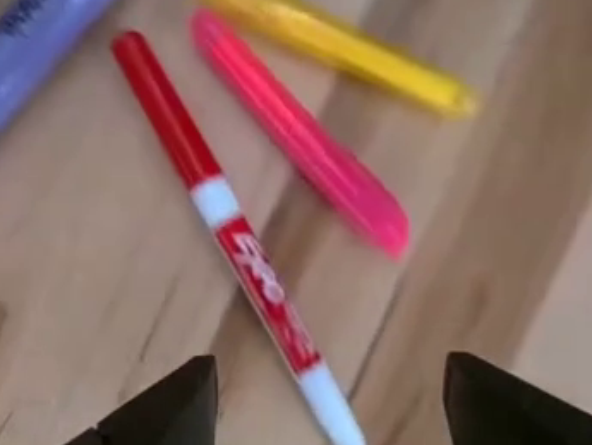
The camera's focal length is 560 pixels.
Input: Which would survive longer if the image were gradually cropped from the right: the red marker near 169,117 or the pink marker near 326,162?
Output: the red marker
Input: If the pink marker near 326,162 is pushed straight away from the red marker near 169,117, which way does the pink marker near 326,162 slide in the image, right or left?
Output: right
